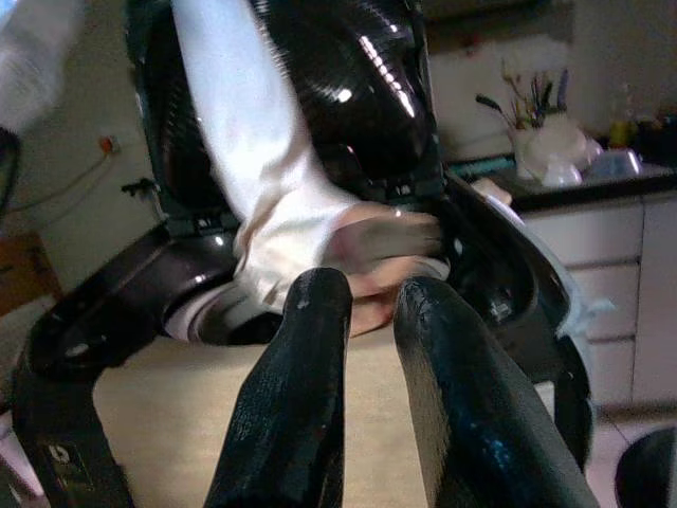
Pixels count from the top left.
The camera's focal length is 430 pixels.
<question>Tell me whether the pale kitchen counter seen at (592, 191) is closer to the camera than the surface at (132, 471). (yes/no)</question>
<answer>No.</answer>
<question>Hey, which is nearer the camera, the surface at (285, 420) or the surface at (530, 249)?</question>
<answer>surface at (285, 420)</answer>
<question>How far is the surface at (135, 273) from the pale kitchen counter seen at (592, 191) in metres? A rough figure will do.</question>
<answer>0.94</answer>
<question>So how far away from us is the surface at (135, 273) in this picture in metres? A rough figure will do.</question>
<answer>0.69</answer>
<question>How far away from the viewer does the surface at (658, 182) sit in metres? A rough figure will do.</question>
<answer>0.90</answer>
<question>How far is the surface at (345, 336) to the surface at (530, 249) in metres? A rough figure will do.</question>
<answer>0.43</answer>
